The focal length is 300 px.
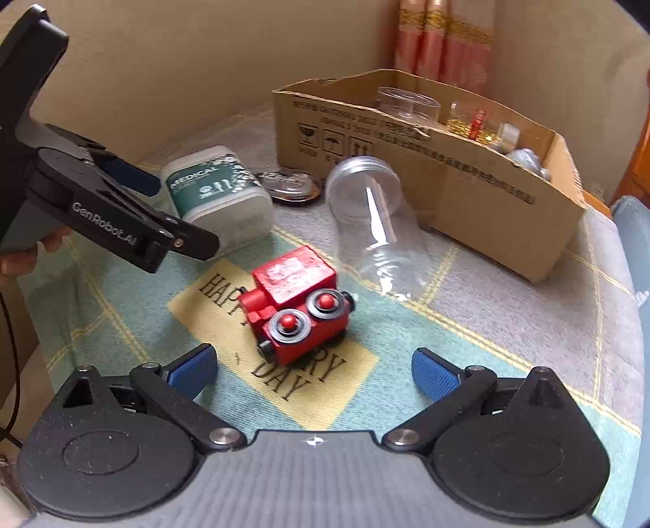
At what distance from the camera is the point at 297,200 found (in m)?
0.235

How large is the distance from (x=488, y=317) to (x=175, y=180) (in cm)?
23.2

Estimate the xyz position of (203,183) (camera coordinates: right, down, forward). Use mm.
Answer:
(-74, -64, 187)

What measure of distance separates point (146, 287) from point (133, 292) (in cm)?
1.0

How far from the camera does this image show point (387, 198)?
18.4 cm

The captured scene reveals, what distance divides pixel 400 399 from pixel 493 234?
0.132m

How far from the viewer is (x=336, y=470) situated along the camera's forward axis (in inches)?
1.89

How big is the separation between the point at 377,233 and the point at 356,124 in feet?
0.306

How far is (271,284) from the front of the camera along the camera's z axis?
150mm

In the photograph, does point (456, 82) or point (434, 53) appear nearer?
point (434, 53)

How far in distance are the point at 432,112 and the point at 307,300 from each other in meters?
0.278

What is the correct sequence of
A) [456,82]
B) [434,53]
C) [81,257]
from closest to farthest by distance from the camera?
1. [81,257]
2. [434,53]
3. [456,82]

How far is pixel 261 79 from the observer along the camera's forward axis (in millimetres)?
393

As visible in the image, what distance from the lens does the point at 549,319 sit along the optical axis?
16.7 centimetres

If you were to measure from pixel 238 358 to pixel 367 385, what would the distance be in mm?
68

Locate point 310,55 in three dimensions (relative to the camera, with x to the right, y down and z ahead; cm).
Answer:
(-0.7, -40.3, 43.7)

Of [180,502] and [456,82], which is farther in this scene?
[456,82]

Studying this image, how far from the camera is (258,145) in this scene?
0.990ft

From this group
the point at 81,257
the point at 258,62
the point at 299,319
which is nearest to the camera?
the point at 299,319

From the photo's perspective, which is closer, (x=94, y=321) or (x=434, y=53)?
(x=94, y=321)

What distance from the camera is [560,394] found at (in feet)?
0.205

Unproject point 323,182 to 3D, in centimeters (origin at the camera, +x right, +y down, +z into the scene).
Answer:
(0.8, -8.2, 25.1)

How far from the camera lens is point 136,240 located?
0.112 metres
